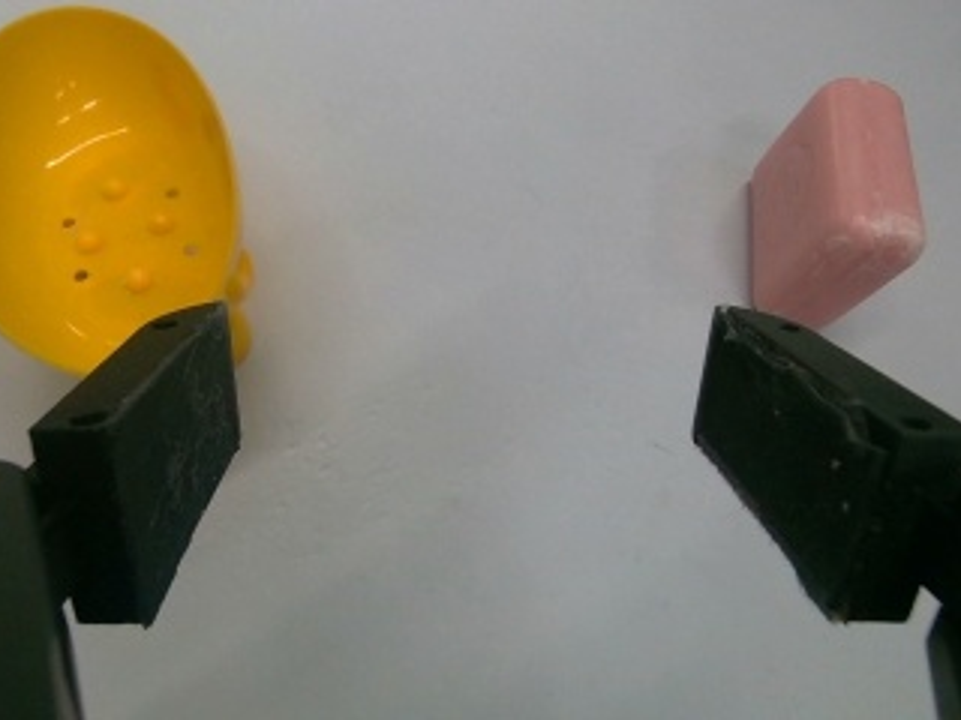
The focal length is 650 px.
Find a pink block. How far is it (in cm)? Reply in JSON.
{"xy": [836, 205], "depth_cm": 20.1}
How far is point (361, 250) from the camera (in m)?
0.23
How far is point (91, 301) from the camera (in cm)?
18.5
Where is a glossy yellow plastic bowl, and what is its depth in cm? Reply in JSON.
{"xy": [82, 157], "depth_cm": 20.2}
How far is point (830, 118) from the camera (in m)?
0.22
